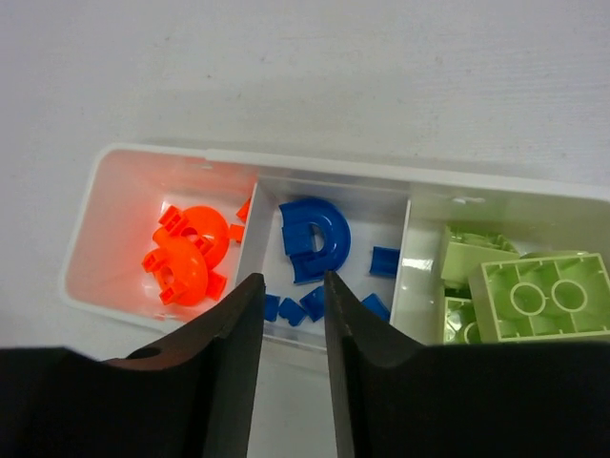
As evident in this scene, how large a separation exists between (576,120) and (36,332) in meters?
0.40

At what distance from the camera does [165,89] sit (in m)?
0.30

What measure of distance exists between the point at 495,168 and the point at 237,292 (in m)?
0.18

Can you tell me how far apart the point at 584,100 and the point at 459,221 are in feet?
0.37

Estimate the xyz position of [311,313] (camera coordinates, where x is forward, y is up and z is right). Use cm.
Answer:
(22.1, -4.8, 0.3)

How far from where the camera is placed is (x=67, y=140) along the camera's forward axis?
314mm

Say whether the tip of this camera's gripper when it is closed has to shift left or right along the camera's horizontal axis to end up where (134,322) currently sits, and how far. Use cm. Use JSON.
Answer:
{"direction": "left", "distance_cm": 8.4}

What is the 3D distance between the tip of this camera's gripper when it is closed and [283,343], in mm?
94

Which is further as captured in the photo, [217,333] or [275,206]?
[275,206]

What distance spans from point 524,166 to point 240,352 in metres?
0.20

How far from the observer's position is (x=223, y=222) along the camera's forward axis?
0.26 meters

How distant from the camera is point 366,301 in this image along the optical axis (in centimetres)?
20.7

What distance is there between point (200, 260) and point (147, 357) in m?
0.17

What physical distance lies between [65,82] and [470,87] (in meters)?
0.33

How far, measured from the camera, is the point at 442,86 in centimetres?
24.7

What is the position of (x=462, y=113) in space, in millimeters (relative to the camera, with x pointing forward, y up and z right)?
(240, 76, 100)

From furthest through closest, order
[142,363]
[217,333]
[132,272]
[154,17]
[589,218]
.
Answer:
[154,17] > [132,272] > [589,218] > [217,333] > [142,363]

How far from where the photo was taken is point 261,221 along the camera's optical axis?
0.23m

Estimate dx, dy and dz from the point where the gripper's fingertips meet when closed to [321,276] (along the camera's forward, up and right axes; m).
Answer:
(0.074, -0.007, 0.014)

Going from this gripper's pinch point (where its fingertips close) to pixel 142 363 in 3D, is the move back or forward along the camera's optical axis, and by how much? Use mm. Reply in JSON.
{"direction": "back", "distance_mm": 86}

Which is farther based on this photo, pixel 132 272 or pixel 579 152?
pixel 132 272

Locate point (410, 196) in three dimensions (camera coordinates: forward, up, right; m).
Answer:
(0.191, 0.018, 0.052)

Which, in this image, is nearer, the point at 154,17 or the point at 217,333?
the point at 217,333

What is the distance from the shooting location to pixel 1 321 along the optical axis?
0.29m

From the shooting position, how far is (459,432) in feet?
0.10

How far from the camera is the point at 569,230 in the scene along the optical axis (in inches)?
6.93

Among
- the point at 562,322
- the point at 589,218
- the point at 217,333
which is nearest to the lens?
the point at 217,333
